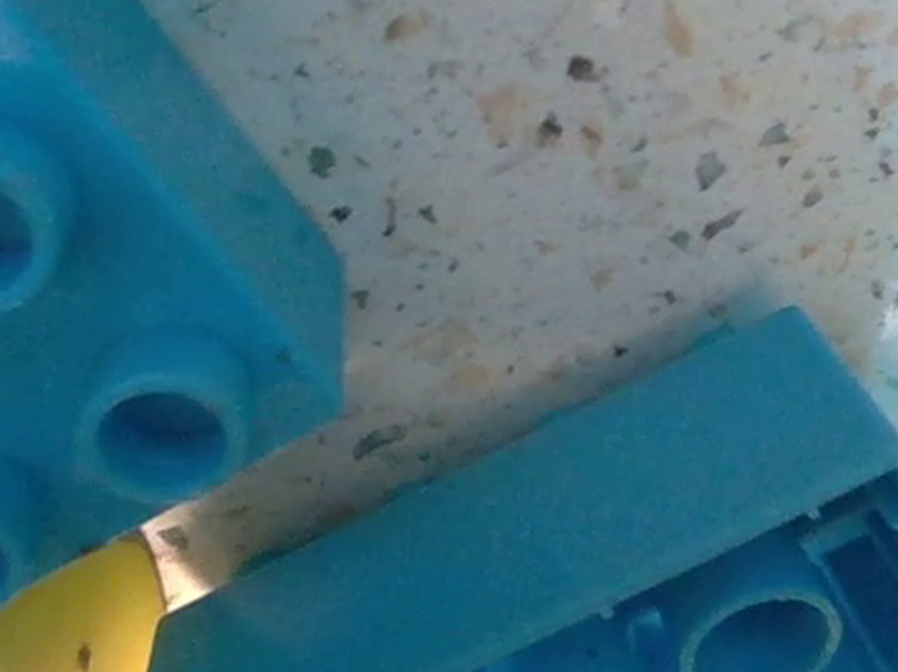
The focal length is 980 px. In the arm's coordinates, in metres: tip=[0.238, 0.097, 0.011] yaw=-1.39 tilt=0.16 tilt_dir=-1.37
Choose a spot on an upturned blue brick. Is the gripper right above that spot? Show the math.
Upturned blue brick: pixel (560, 635)
Where the gripper would land: (528, 583)
Error right in the image: about 0.000 m
Error up in the image: about 0.008 m, ignoring height (the point only appears below the landing spot because of the viewpoint)
Image right, in the arm's axes = (cos(yaw), sin(yaw)) = (cos(-1.39), sin(-1.39)) = (0.180, -0.984)
Image up, in the arm's axes = (-sin(yaw), cos(yaw)) = (0.984, 0.180)
Move = error right * image right + error up * image up = 0.000 * (0.180, -0.984) + 0.008 * (0.984, 0.180) = (0.008, 0.001) m
New position = tip + move = (0.238, 0.097) + (0.008, 0.001) = (0.246, 0.098) m
Length of the move = sqrt(0.008^2 + 0.001^2) = 0.008 m
Lined up (within 0.02 m)? 0.008 < 0.02, so yes
